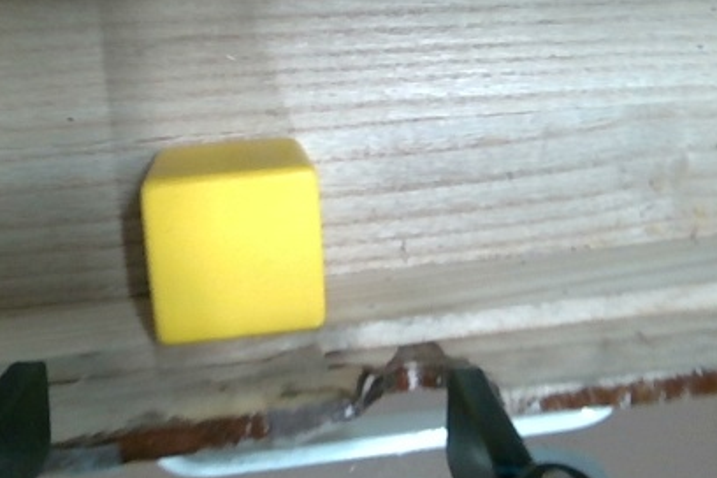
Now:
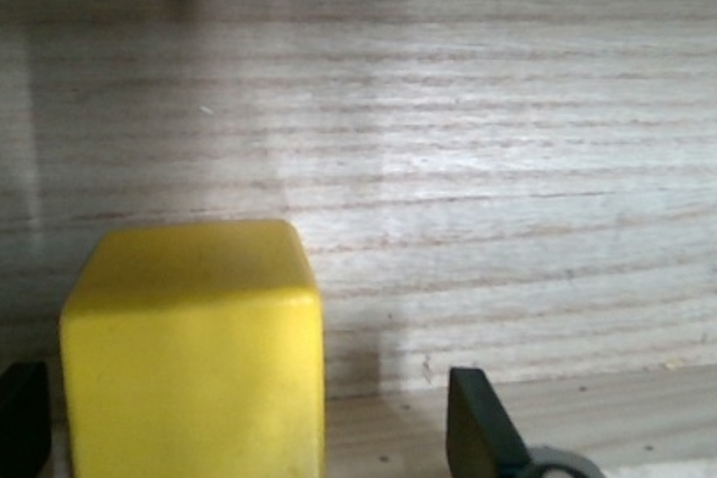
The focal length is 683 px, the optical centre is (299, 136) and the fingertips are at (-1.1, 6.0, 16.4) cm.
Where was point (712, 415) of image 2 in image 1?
[616, 273]
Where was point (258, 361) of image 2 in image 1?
[276, 217]
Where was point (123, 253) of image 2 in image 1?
[177, 158]
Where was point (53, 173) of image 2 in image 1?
[120, 107]
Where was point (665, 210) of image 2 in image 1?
[580, 124]
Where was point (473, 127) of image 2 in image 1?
[429, 64]
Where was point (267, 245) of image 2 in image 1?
[279, 149]
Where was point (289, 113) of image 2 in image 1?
[291, 58]
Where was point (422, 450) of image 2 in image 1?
[399, 300]
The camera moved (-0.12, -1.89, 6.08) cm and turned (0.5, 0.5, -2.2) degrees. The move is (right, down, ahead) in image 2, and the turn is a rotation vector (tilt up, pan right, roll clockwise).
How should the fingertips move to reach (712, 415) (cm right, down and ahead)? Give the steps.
Same point in image 1: (616, 273)
Lens distortion: small
Without the rotation = (616, 273) rotated by (-0.5, -0.5, 2.2) degrees = (604, 291)
Shift in y = 291 − 415 = -124 px
Pixels from centre = 291 − 136 = 155 px
Depth = (focal length × move down − pixels from centre × move ahead) / shift = (683 × (-1.89) − 155 × 6.08) / (-124) = (-1290.87 − 942.4) / (-124) = -2233.27 / (-124) = 18.0 cm
Right of the camera ≈ 11.0 cm
Down from the camera ≈ 7.5 cm
Offset = (right, down, depth) − fingertips = (11.0, 7.5, 18.0) − (-1.1, 6.0, 16.4) = (12.1, 1.5, 1.6) cm
Is that point where the fingertips would close? no
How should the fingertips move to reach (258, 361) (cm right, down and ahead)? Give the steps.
Same point in image 1: (276, 217)
Lens distortion: small
Without the rotation = (276, 217) rotated by (-0.5, -0.5, 2.2) degrees = (267, 222)
Shift in y = 222 − 361 = -139 px
Pixels from centre = 222 − 136 = 86 px
Depth = (focal length × move down − pixels from centre × move ahead) / shift = (683 × (-1.89) − 86 × 6.08) / (-139) = (-1290.87 − 522.88) / (-139) = -1813.75 / (-139) = 13.0 cm
Right of the camera = (x − centre x) × depth / focal length = (258 − 299) × 13.0 / 683 = -0.8 cm
Down from the camera = (y − centre y) × depth / focal length = (361 − 136) × 13.0 / 683 = 4.3 cm
Offset = (right, down, depth) − fingertips = (-0.8, 4.3, 13.0) − (-1.1, 6.0, 16.4) = (0.3, -1.7, -3.4) cm
Is that point where the fingertips would close? no
